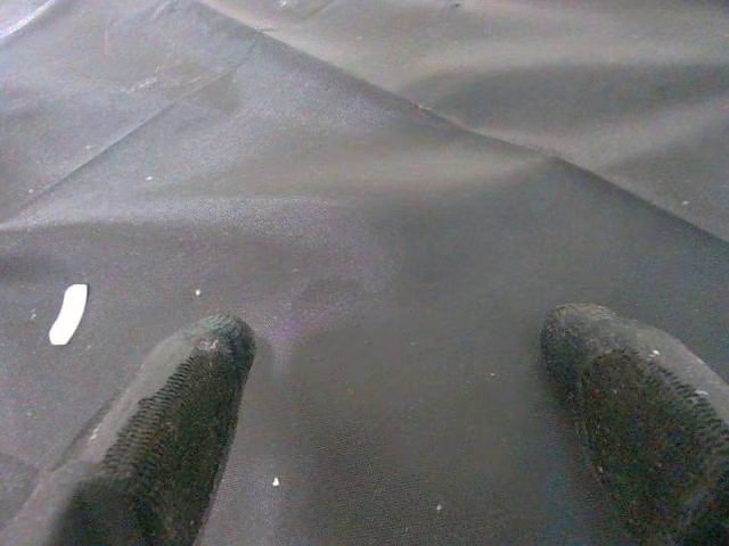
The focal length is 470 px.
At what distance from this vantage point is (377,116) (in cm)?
16.0

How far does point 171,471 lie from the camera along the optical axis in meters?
0.065

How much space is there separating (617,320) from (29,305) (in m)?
0.156

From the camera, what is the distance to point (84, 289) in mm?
137

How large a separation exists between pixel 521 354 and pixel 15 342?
0.451ft

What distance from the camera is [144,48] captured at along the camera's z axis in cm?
21.7

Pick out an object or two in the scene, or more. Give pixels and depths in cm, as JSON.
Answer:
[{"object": "black cloth", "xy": [399, 171], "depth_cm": 14.1}]

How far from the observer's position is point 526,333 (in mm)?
110

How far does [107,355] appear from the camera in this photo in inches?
4.89

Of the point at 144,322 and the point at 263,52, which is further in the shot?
the point at 263,52

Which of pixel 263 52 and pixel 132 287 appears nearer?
pixel 132 287

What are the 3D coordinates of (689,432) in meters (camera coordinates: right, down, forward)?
(0.043, 0.021, 0.062)

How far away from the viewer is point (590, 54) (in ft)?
0.498

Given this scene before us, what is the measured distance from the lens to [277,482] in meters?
0.101

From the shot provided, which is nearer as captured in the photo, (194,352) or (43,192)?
(194,352)

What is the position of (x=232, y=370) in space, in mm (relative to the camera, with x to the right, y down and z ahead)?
(-25, 18, 87)

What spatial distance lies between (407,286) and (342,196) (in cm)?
3.5

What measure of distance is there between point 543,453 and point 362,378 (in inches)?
1.65
